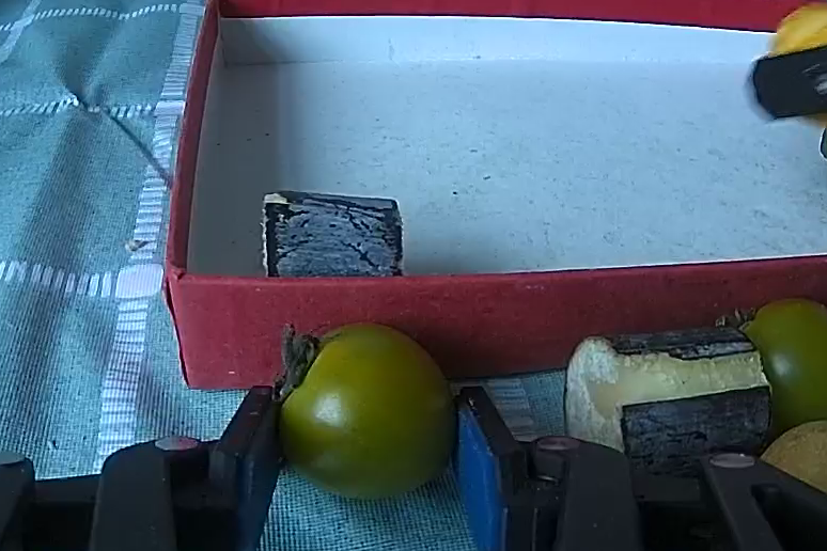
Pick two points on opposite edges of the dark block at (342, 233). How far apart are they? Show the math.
Physical size ≈ 3.0 cm
Opposite edges: (262, 233), (402, 233)
Size in the image = 402 - 262 = 140 px
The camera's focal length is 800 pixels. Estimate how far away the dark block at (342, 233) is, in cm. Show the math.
Distance from the camera = focal length · physical size / size in the image = 800 · 3.0 / 140 = 17.1 cm
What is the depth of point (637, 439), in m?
0.141
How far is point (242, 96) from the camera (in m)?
0.298
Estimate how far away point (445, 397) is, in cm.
14.3
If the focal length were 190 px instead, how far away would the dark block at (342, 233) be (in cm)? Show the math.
Distance from the camera = focal length · physical size / size in the image = 190 · 3.0 / 140 = 4.1 cm
